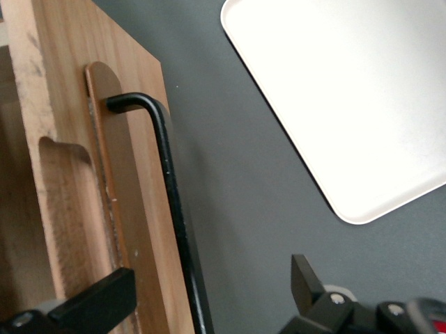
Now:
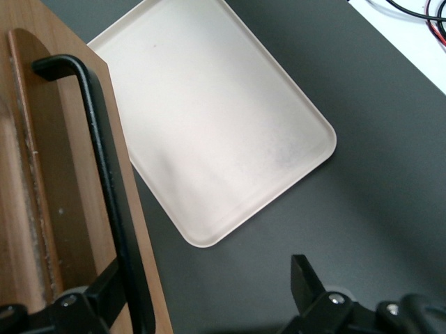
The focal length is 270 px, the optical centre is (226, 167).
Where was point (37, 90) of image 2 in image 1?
moved
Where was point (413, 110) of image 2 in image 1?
out of view
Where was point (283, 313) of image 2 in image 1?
[435, 299]
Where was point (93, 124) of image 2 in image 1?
moved
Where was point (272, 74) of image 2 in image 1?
out of view
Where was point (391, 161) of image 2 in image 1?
out of view
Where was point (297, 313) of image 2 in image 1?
on the gripper
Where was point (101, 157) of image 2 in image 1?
moved
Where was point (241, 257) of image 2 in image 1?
[395, 239]
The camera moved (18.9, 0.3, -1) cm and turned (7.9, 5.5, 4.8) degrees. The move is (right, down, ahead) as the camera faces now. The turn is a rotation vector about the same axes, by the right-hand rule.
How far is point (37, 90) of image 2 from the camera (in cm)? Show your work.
Match in image 1: it moved, so can't triangulate
Depth ≈ 14.6 cm
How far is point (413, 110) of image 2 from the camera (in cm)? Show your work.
Match in image 1: out of view, so can't triangulate
Depth ≈ 38.7 cm
